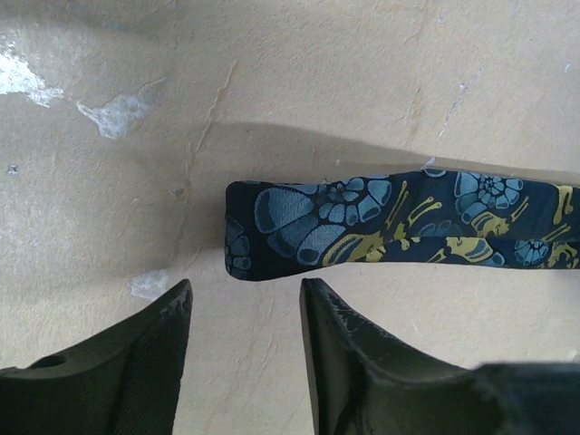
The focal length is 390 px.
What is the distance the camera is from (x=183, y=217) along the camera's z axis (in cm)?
15.4

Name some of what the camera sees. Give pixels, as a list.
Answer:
- navy tie (428,222)

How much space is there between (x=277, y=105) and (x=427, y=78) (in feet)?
0.23

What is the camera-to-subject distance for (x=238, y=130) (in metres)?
0.15

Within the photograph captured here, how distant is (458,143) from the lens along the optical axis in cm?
19.0

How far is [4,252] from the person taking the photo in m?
0.14

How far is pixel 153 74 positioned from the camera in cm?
13.3

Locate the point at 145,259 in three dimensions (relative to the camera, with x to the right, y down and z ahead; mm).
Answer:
(-59, 17, 155)

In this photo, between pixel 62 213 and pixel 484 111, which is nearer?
pixel 62 213

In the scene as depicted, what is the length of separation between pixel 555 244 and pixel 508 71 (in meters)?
0.11

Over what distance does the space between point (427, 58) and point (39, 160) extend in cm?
15.7

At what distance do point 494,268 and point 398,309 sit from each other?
2.60 inches

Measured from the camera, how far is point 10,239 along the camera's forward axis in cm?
13.4

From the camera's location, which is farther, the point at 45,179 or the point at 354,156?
the point at 354,156

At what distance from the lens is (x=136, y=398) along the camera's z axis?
84 mm

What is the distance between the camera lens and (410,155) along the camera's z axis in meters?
0.18

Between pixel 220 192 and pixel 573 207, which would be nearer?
pixel 220 192

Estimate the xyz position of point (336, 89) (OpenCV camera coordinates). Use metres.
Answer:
(0.019, -0.052, 0.158)
